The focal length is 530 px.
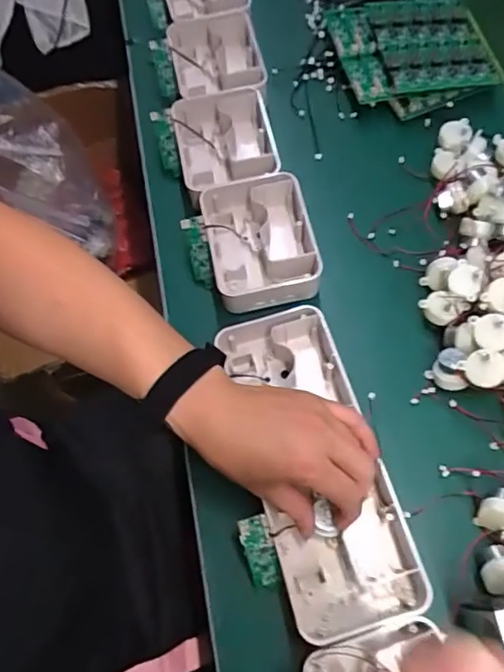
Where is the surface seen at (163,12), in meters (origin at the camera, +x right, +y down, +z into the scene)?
(-0.110, -0.404, 0.679)

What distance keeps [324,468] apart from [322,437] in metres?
0.021

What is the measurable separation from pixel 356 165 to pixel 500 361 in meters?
0.272

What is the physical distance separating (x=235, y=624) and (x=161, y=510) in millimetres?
150

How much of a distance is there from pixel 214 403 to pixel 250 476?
0.056 m

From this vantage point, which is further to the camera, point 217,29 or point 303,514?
point 217,29

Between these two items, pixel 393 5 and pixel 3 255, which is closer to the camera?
pixel 3 255

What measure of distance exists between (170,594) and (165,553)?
3.8cm

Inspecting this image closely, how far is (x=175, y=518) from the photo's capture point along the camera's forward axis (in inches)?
21.15

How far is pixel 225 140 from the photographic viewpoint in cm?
59.2

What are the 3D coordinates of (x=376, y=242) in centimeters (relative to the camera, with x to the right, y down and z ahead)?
(12.9, -9.6, 54.7)

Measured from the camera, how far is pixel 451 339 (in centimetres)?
47.5

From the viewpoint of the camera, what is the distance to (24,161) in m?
0.901

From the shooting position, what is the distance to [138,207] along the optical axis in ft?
3.781

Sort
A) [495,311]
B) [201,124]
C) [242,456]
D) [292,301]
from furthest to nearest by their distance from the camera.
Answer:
1. [201,124]
2. [292,301]
3. [495,311]
4. [242,456]

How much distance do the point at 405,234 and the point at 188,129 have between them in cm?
26.3

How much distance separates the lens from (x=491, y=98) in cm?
60.1

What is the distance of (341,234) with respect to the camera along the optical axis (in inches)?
22.10

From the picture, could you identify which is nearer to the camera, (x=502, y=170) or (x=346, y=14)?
(x=502, y=170)

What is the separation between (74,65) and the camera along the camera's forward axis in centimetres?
96.6

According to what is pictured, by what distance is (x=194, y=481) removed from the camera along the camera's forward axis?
44.1cm

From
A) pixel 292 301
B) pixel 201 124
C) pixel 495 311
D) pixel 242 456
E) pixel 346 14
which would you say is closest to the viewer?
pixel 242 456

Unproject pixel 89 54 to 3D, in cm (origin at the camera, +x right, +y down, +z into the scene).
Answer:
(-28.7, -49.6, 95.5)
